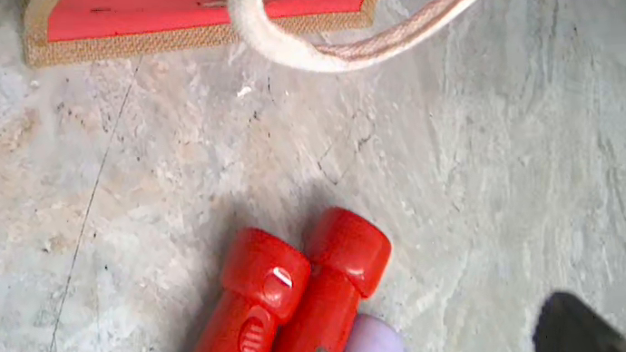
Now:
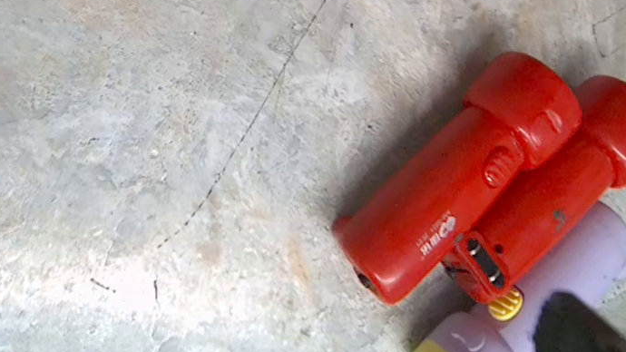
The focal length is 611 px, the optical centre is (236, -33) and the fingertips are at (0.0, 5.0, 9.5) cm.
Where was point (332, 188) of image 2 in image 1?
out of view
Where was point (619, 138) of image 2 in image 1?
[349, 259]
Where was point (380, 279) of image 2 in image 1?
out of view
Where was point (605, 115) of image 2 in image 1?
[335, 243]
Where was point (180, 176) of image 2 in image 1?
out of view
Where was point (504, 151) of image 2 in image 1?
[253, 322]
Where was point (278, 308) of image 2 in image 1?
out of view
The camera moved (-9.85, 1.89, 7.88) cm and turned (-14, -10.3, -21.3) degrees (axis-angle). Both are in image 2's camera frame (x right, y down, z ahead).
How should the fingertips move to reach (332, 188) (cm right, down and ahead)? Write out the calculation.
Match in image 1: out of view, so can't triangulate
Depth ~ 28.4 cm
Right of the camera ~ 4.5 cm
Down from the camera ~ 9.6 cm
From the fingertips = (right, down, depth) - fingertips = (4.5, 9.6, 28.4) - (0.0, 5.0, 9.5) = (4.5, 4.6, 18.9) cm
Would the fingertips close on that exact spot? no
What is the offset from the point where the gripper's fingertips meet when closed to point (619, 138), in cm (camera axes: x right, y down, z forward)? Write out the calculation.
Match in image 1: (349, 259)
Lens distortion: small
Corrected for the turn = (349, 259) rotated by (14, 10.3, 21.3) degrees = (367, 140)
Disparity in x = 367 - 619 = -252 px
Pixels from centre = 367 - 236 = 131 px
Depth = (focal length * move right - pixels from centre * move ahead) / disparity = (611 * (-9.85) - 131 * 7.88) / (-252) = (-6018.35 - 1032.28) / (-252) = -7050.63 / (-252) = 28.0 cm
Right of the camera ~ 17.6 cm
Down from the camera ~ 7.3 cm
From the fingertips = (right, down, depth) - fingertips = (17.6, 7.3, 28.0) - (0.0, 5.0, 9.5) = (17.6, 2.3, 18.5) cm
Would the fingertips close on that exact spot? no
